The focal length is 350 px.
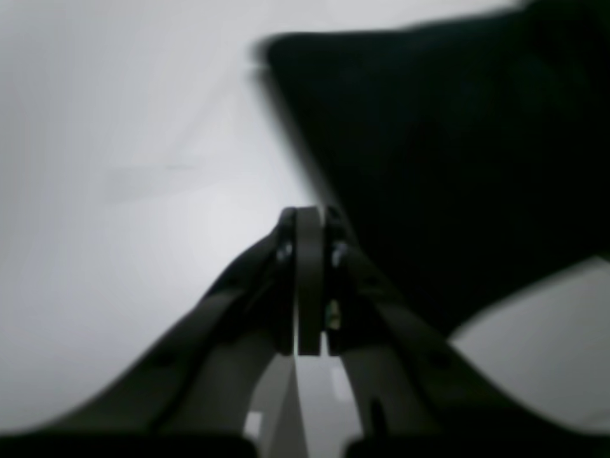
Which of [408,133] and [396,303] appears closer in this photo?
[396,303]

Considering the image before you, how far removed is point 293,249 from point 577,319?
18.2 centimetres

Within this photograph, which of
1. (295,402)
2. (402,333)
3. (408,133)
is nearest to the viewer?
(402,333)

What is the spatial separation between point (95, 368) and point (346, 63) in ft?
0.642

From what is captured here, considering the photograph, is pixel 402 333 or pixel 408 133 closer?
pixel 402 333

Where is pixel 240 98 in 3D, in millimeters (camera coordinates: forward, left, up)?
(181, 34, 68)

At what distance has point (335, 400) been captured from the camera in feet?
0.487

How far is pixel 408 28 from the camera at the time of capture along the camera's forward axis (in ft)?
0.699

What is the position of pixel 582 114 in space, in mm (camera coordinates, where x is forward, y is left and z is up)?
(226, -183, 76)

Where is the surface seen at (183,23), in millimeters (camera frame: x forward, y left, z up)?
(183, 65, 109)

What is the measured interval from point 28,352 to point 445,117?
234 mm

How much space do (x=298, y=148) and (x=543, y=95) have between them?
6.68 inches

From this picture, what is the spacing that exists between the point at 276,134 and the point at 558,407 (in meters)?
0.198

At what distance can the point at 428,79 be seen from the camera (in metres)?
0.209

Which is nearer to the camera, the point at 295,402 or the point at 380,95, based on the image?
the point at 295,402

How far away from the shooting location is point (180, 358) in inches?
2.38

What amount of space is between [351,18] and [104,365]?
222 millimetres

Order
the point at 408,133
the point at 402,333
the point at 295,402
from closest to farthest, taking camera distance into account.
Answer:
1. the point at 402,333
2. the point at 295,402
3. the point at 408,133

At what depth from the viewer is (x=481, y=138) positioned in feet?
0.682

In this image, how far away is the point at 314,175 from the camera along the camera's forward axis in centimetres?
17.7

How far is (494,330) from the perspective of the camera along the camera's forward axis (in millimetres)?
179

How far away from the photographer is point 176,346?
0.063 meters

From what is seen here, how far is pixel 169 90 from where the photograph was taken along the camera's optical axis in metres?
0.173
